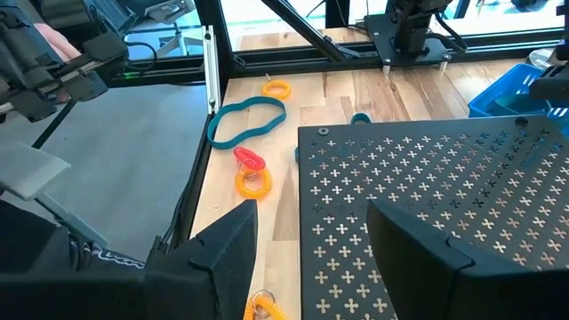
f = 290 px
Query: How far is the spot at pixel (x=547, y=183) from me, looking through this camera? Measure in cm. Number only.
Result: 20.7
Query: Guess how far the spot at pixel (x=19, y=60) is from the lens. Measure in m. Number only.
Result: 0.277
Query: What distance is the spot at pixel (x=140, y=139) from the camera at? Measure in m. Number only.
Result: 1.743
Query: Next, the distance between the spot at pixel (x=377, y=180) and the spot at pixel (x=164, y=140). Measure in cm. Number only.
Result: 170.8
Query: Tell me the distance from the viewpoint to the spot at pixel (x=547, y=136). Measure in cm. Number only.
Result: 23.7
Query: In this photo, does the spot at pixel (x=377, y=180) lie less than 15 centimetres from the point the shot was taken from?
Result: no
